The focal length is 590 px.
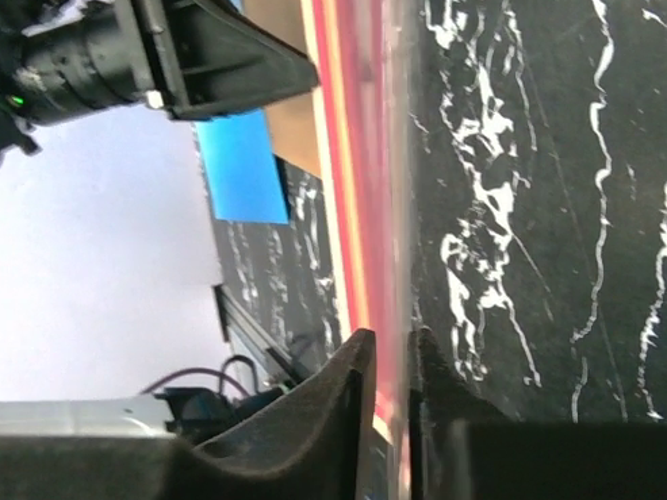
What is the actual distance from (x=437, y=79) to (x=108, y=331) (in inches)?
27.45

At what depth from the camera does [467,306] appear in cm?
30.6

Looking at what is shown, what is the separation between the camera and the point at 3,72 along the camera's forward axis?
400mm

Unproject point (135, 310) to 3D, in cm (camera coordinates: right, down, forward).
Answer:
(-27.0, 8.5, 85.9)

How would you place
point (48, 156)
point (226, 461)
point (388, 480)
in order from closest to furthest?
point (226, 461)
point (388, 480)
point (48, 156)

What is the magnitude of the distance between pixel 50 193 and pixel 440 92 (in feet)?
2.076

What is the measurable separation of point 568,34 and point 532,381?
0.156 m

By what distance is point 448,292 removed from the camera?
32.0 centimetres

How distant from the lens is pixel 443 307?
0.329 metres

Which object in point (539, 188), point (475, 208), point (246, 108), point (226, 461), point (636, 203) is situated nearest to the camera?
point (226, 461)

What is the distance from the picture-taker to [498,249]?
270 millimetres

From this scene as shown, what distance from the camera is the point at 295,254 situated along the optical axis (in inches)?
21.43

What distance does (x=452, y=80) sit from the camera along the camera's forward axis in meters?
0.274

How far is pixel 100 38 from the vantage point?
380 millimetres

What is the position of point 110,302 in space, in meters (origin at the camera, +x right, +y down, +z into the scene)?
(-0.298, 0.072, 0.843)

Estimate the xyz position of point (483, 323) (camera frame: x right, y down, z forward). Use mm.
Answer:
(78, 38, 295)

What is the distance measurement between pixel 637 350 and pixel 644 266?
0.113 feet

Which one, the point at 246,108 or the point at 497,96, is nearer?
the point at 497,96

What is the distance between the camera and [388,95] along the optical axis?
0.336 meters

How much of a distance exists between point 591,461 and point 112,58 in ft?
1.316

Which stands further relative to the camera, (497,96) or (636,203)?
(497,96)

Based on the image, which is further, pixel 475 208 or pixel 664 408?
pixel 475 208

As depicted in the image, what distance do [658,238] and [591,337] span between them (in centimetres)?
5.6
